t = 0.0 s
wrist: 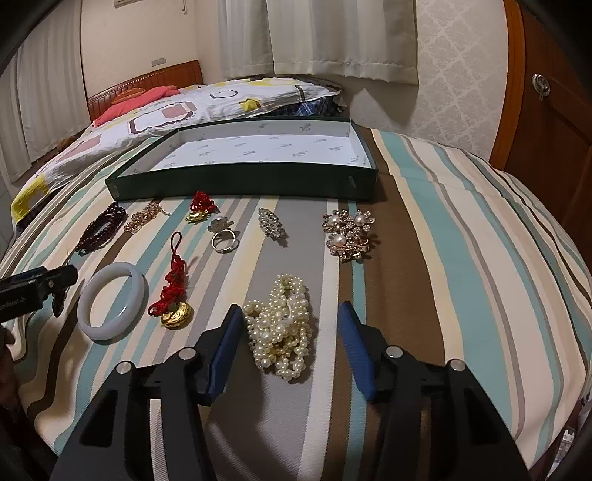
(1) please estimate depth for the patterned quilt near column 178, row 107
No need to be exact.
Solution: Its depth is about 66 centimetres.
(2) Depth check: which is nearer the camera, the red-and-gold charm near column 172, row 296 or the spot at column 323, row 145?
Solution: The red-and-gold charm near column 172, row 296 is closer.
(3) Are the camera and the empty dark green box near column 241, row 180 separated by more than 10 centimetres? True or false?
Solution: true
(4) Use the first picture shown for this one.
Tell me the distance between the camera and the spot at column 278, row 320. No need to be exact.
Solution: It's 11 centimetres away.
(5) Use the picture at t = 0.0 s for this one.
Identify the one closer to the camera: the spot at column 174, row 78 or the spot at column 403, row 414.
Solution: Pretty sure it's the spot at column 403, row 414.
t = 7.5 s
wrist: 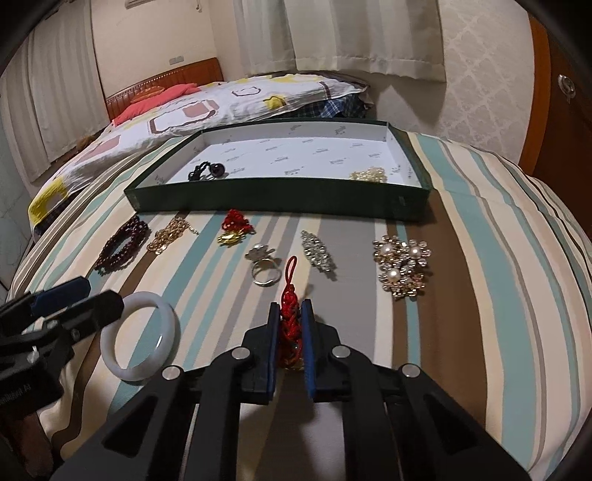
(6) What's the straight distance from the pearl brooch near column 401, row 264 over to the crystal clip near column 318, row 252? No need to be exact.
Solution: It's about 6 centimetres.
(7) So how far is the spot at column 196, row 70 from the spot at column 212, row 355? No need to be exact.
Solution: Just about 292 centimetres.
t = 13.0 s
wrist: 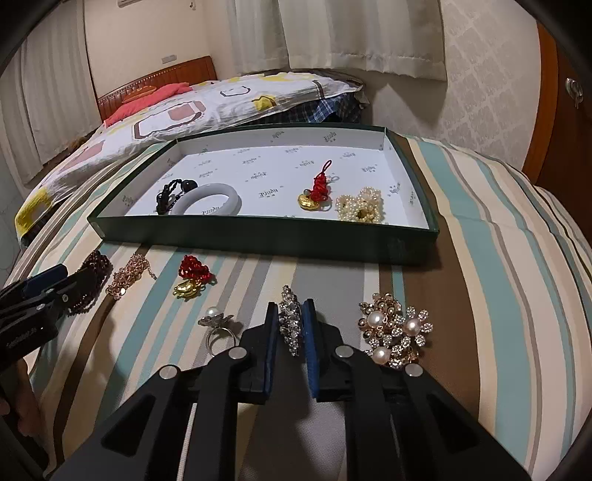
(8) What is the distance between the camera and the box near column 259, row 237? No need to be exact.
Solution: Somewhere near 15 centimetres.
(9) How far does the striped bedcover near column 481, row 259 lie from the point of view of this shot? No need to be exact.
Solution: 14 centimetres, roughly.
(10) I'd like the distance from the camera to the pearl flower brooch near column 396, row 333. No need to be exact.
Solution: The camera is 10 centimetres from the pearl flower brooch near column 396, row 333.
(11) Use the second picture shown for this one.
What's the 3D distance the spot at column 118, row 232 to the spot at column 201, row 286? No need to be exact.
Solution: Best guess: 15 centimetres.
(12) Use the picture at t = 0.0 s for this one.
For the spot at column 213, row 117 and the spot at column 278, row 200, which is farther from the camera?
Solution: It would be the spot at column 213, row 117.
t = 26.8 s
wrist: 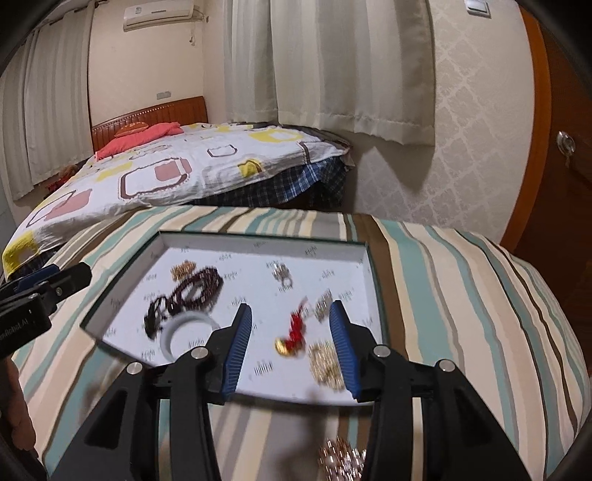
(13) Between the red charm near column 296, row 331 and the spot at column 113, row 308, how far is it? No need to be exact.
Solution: It's about 24 centimetres.
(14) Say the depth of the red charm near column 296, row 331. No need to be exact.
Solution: Depth: 21 centimetres.
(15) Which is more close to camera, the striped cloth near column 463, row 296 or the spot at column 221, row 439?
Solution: The spot at column 221, row 439, by the look of it.
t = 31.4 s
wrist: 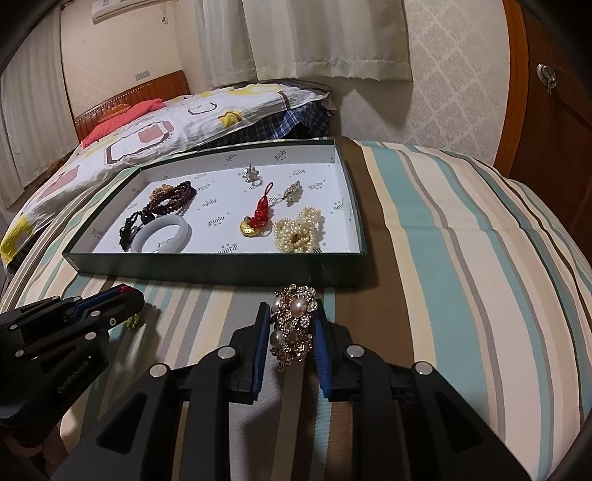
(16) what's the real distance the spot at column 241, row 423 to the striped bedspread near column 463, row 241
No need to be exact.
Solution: I'd say 24 centimetres.
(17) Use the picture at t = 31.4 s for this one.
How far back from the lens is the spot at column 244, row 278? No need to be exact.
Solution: That's 16 centimetres.
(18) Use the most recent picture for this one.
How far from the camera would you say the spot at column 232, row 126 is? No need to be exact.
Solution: Its depth is about 68 centimetres.
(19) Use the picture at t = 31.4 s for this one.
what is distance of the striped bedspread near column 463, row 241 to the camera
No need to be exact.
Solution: The striped bedspread near column 463, row 241 sits about 17 centimetres away.
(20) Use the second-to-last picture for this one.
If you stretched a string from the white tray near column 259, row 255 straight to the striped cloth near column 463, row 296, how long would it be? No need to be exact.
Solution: They're about 30 centimetres apart.
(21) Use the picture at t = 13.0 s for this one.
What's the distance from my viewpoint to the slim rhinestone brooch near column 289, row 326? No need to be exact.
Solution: Its depth is about 11 centimetres.
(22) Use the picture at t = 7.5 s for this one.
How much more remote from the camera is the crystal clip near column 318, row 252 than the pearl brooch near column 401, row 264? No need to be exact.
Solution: The crystal clip near column 318, row 252 is farther by 2 centimetres.
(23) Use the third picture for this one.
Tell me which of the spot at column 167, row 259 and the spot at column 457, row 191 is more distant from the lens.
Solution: That's the spot at column 457, row 191.
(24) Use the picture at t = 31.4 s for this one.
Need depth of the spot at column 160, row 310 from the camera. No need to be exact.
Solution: Roughly 16 centimetres.
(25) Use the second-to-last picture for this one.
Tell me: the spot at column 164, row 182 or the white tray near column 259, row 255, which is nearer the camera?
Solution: The white tray near column 259, row 255 is nearer.
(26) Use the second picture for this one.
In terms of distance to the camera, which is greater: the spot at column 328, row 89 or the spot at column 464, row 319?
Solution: The spot at column 328, row 89 is the more distant one.
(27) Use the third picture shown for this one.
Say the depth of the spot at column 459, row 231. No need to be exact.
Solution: I'd estimate 16 centimetres.
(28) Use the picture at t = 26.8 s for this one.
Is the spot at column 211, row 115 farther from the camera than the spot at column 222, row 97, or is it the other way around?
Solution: The spot at column 211, row 115 is the more distant one.
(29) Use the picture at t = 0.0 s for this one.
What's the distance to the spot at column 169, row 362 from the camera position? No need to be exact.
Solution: Depth: 7 centimetres.
